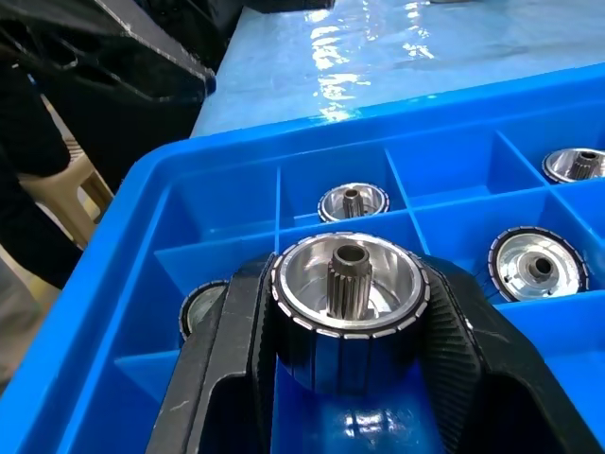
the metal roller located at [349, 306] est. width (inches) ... 1.1
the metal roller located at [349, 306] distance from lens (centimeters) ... 7.6
